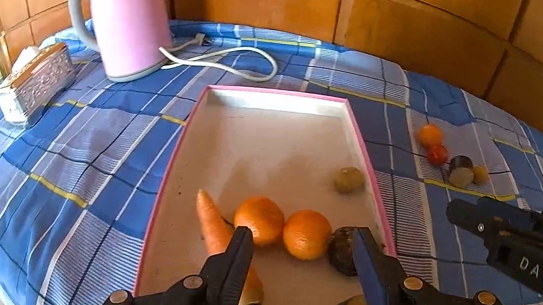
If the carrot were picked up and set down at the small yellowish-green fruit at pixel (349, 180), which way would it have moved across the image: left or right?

Right

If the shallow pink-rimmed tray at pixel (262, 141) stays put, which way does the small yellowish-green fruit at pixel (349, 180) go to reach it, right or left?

Left

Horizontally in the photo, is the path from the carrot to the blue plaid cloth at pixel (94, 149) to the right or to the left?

Left

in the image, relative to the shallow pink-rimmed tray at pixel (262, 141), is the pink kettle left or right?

Left

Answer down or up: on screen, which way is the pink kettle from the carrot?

Up

